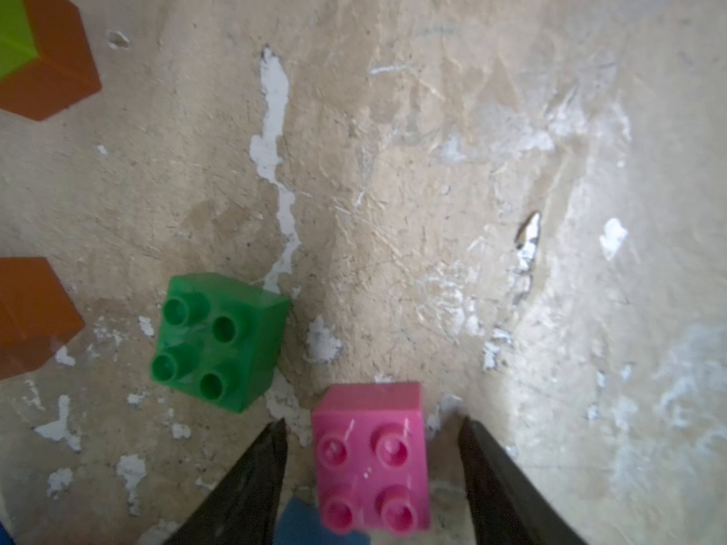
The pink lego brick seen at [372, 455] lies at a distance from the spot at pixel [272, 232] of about 2.9 inches.
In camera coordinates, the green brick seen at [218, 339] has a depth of 3.5 inches.
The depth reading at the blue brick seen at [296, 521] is 4.1 inches.
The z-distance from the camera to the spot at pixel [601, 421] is 3.6 inches.
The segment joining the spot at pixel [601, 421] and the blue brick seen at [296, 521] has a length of 4.0 inches.
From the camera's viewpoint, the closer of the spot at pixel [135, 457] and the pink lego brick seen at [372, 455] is the pink lego brick seen at [372, 455].
